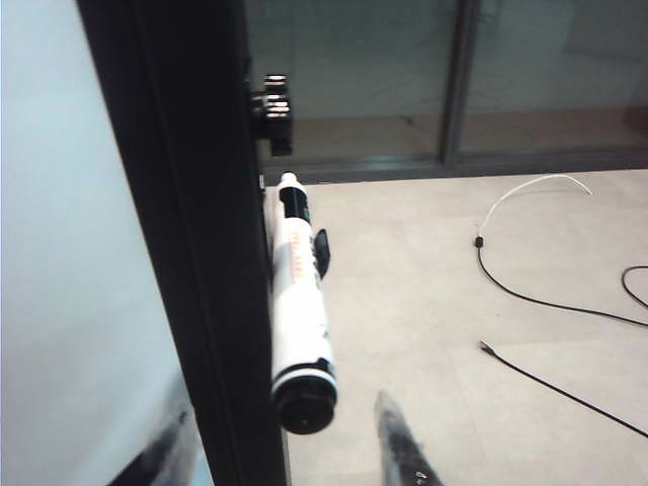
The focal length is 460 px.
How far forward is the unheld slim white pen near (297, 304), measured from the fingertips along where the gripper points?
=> 0.038 metres.
